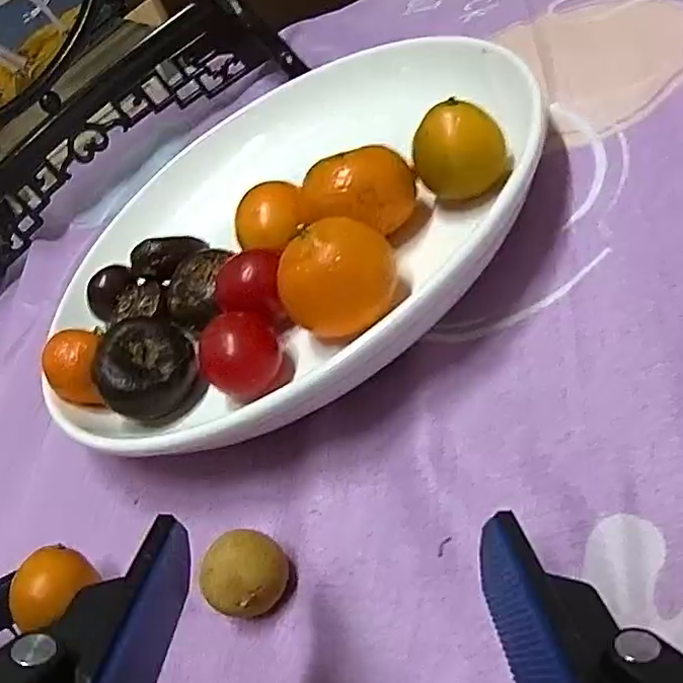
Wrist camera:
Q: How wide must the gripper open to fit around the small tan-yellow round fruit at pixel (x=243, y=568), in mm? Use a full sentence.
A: A gripper closing on the small tan-yellow round fruit at pixel (x=243, y=568) needs an opening of about 25 millimetres.
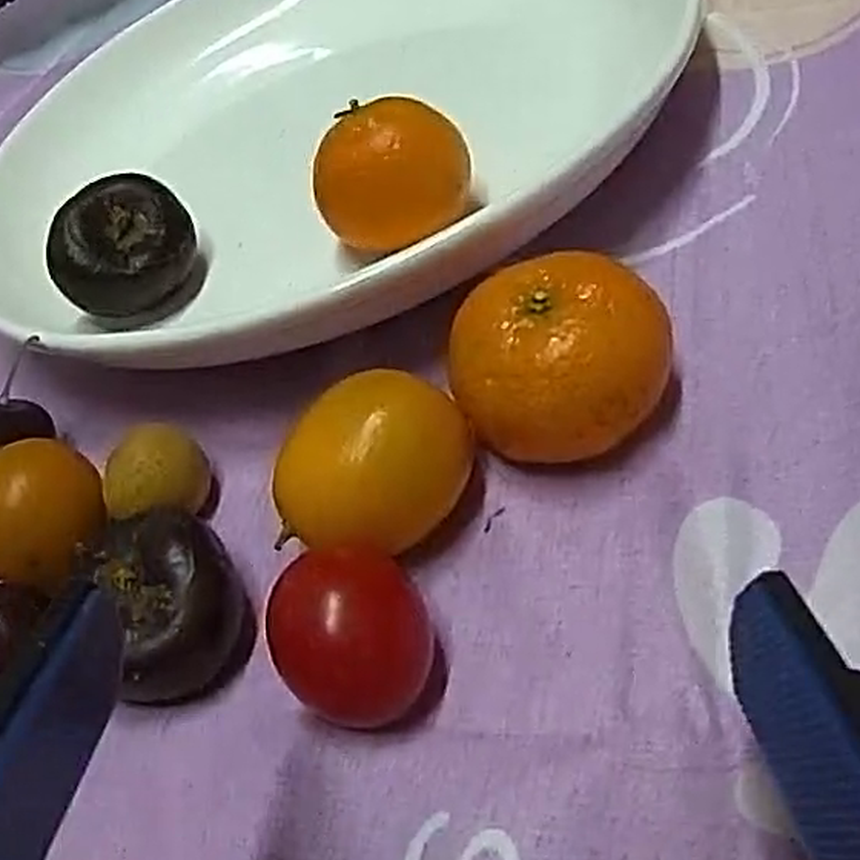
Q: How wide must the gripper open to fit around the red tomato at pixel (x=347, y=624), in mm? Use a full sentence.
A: A gripper closing on the red tomato at pixel (x=347, y=624) needs an opening of about 29 millimetres.
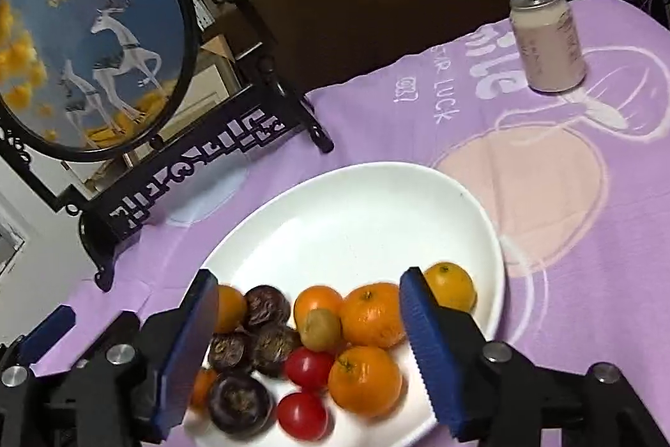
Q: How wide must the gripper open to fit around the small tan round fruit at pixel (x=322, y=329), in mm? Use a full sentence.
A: A gripper closing on the small tan round fruit at pixel (x=322, y=329) needs an opening of about 25 millimetres.
